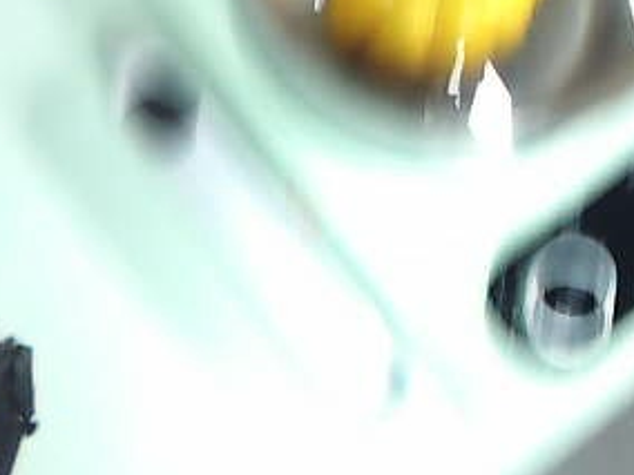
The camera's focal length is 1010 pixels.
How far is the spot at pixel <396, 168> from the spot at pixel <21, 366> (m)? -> Estimated: 0.251 m.
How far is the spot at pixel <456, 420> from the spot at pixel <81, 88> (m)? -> Estimated: 0.162 m.
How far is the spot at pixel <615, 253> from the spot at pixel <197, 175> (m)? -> Estimated: 0.154 m.
